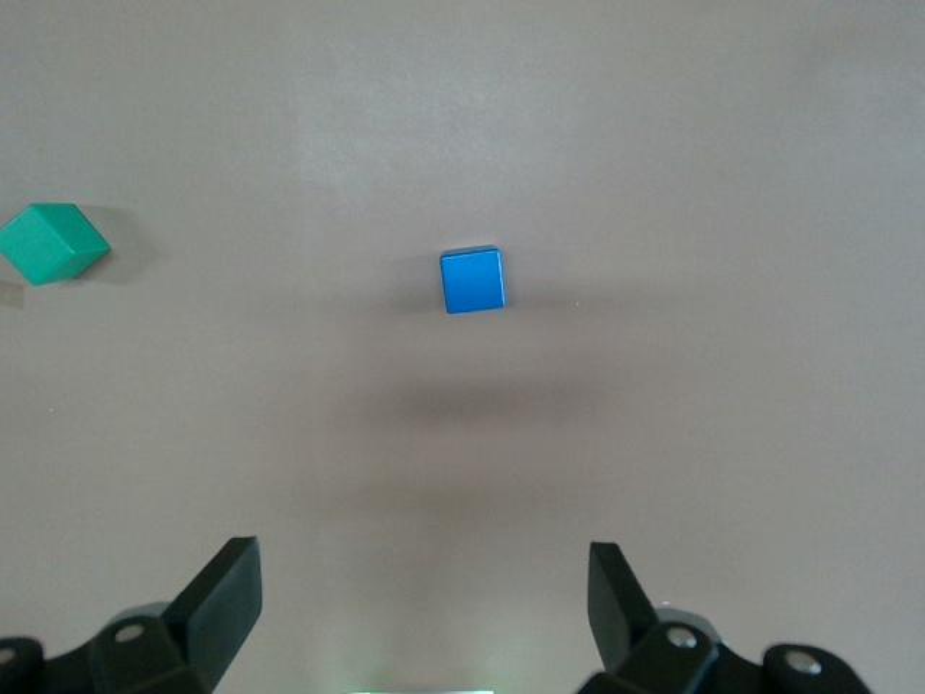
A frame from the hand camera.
<question>Describe the move, relative to the hand, that would put the fingertips at the blue block at 473,278. (in millimeters) Roughly is fine.</question>
<answer>right 20, up 83, forward 315</answer>
